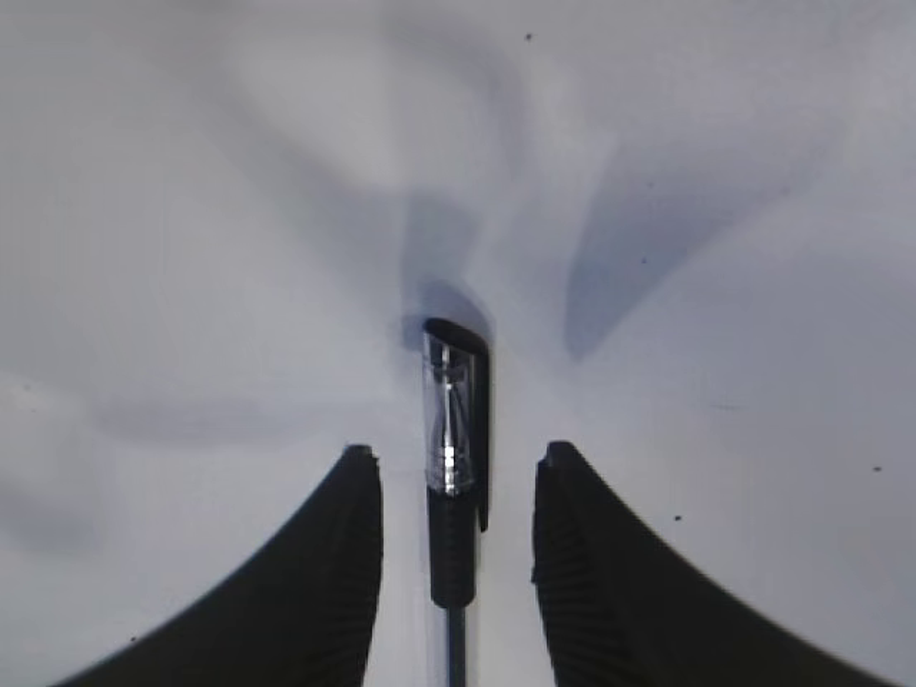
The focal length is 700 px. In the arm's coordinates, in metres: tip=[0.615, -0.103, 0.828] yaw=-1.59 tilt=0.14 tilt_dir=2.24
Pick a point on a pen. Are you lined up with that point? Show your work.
Pen: at (457, 428)
Spot straight below the gripper: (463, 396)
Offset right in the image ≈ -0.001 m
Offset up in the image ≈ -0.007 m
Image right, in the arm's axes = (cos(yaw), sin(yaw)) = (cos(-1.59), sin(-1.59)) = (-0.019, -1.000)
Image up, in the arm's axes = (-sin(yaw), cos(yaw)) = (1.000, -0.019)
Move = offset right * image right + offset up * image up = -0.001 * (-0.019, -1.000) + (-0.007) * (1.000, -0.019) = (-0.007, 0.001) m
Target = tip + move = (0.615, -0.103) + (-0.007, 0.001) = (0.608, -0.102) m
Distance to move = sqrt((-0.007)^2 + 0.001^2) = 0.007 m
Lined up (within 0.02 m)? 0.007 < 0.02, so yes
